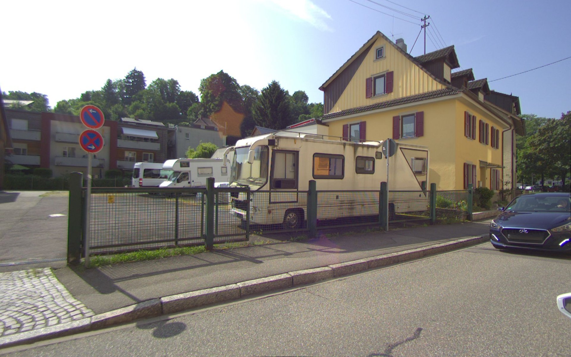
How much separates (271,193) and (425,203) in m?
8.18

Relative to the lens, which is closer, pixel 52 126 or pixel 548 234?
pixel 548 234

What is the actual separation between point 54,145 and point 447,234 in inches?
1871

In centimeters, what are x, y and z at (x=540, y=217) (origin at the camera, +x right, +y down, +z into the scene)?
(624, 87, 721)

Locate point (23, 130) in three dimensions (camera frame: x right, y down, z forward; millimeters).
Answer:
(-33101, -6004, 36683)

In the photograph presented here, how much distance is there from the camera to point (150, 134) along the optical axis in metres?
45.9

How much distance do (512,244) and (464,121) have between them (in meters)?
9.84

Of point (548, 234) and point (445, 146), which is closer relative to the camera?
point (548, 234)

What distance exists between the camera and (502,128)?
69.9ft

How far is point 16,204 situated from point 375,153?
57.8 ft

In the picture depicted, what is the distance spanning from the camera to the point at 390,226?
10340 mm

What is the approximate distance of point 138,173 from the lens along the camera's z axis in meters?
23.4

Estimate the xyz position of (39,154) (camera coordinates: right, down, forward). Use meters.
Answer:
(-31.85, -3.24, 37.53)

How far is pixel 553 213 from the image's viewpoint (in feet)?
23.6

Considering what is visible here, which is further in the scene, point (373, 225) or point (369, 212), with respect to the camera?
point (369, 212)

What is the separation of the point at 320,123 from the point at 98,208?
45.5 ft

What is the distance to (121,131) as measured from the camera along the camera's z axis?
147ft

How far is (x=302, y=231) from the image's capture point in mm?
9034

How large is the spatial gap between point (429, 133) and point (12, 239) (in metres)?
17.2

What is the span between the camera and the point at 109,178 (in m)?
39.0

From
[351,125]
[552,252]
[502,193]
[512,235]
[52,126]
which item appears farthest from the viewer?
[52,126]

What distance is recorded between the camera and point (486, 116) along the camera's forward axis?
18978 millimetres

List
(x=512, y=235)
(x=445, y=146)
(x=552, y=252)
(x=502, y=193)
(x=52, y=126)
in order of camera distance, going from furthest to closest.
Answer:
1. (x=52, y=126)
2. (x=502, y=193)
3. (x=445, y=146)
4. (x=512, y=235)
5. (x=552, y=252)
